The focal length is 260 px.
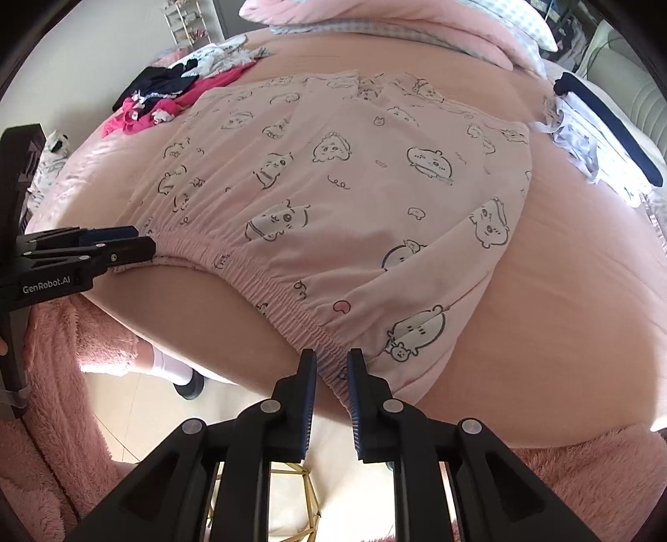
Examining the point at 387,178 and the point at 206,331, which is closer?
the point at 206,331

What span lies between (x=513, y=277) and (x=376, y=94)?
0.25 meters

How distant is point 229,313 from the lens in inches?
5.71

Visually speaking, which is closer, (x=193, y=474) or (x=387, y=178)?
(x=193, y=474)

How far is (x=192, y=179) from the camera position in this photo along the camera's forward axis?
0.636 feet

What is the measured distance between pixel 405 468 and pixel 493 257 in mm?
137

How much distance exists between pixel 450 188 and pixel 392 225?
0.06 meters

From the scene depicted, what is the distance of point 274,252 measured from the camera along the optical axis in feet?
0.48

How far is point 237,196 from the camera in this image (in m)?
0.17

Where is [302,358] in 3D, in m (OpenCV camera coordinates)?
(-0.013, 0.030, 0.107)

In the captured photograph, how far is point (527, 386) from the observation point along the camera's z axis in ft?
0.36

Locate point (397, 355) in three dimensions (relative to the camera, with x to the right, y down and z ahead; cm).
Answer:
(3.0, 3.2, 11.9)

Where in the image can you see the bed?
[563,292]

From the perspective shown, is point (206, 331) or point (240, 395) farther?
point (240, 395)

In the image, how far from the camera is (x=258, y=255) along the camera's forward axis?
148mm

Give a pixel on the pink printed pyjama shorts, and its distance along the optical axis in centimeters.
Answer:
(354, 187), 16.8 centimeters

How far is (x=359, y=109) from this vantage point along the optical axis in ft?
0.70

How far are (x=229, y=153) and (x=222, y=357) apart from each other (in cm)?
18.7

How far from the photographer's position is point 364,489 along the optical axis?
0.43 meters
